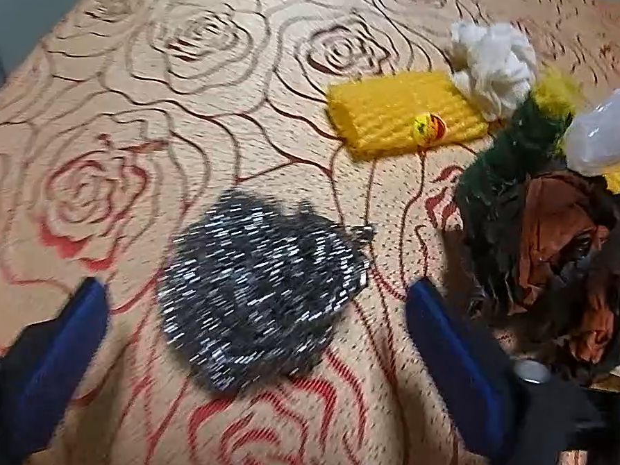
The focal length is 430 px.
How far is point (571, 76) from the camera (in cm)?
24.3
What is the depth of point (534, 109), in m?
0.130
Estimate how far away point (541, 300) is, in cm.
11.8
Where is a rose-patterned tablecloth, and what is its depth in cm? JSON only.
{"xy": [143, 100], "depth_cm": 23.9}
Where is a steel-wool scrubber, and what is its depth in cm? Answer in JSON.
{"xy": [262, 290], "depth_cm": 11.6}
